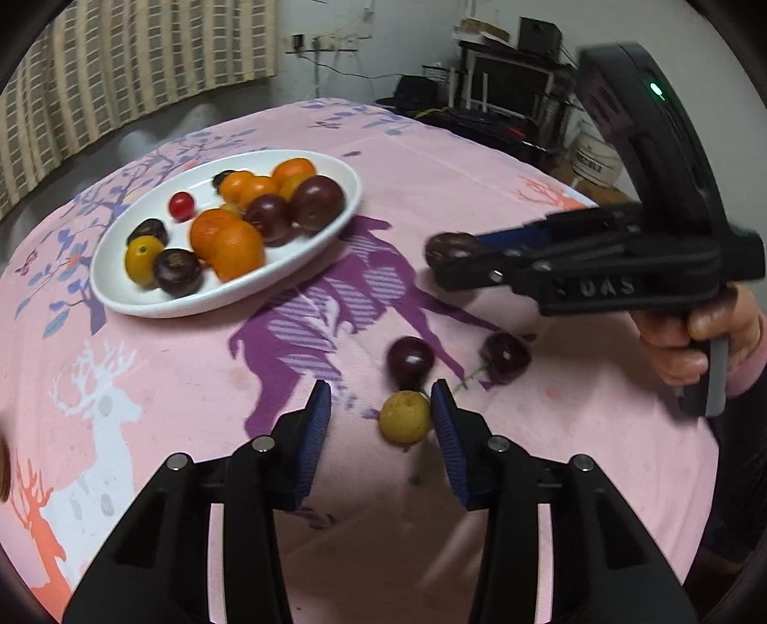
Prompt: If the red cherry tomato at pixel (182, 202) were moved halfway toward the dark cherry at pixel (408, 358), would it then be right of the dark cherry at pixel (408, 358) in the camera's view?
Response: no

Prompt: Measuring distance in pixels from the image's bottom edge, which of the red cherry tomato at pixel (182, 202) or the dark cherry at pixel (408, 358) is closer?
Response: the dark cherry

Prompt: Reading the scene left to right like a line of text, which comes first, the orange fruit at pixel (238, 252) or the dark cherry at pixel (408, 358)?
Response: the orange fruit

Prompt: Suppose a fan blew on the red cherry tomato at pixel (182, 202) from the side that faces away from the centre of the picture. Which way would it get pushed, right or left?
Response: right

